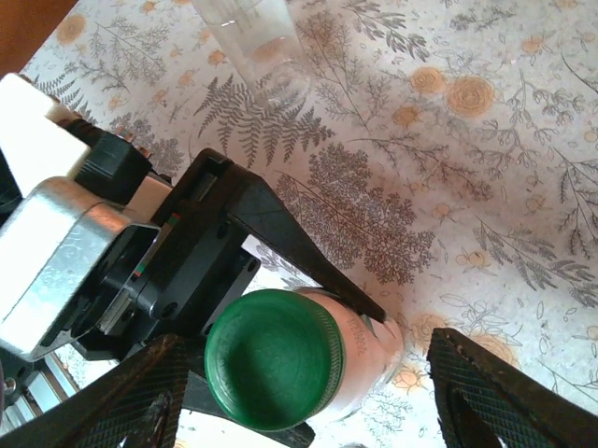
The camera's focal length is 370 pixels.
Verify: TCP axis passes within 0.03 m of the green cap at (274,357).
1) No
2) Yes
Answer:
2)
